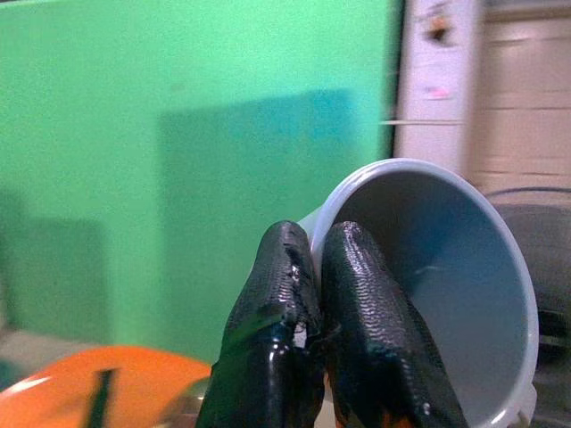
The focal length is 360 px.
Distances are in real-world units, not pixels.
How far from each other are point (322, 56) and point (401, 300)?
1.106 ft

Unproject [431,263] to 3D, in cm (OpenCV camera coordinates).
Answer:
(5.1, 1.8, 12.4)

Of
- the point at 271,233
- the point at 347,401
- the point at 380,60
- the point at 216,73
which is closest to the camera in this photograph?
the point at 347,401

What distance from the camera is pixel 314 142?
0.369m

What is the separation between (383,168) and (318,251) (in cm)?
2.9

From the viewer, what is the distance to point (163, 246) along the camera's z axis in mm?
433

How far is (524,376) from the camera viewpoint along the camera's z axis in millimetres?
93

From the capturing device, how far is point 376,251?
0.250 ft

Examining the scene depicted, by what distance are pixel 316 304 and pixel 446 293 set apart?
2.91 inches

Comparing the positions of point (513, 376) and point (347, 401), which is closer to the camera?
point (347, 401)

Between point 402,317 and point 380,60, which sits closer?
point 402,317

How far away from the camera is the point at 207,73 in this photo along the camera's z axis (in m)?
0.398

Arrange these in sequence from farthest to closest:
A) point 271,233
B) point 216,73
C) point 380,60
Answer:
point 216,73
point 380,60
point 271,233

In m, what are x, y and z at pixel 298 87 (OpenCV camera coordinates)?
(0.015, -0.125, 0.367)

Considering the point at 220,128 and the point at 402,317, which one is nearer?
the point at 402,317

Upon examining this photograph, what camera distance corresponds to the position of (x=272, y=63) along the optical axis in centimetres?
37.3

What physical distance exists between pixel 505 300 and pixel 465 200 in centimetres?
3.2

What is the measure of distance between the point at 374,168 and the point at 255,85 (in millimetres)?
316

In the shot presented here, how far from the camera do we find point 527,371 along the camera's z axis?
0.093 meters

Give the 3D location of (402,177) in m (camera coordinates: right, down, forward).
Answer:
(0.033, -0.009, 0.101)

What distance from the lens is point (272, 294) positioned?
64 mm

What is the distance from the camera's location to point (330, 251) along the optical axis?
0.261 ft

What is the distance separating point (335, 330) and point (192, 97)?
0.391 metres
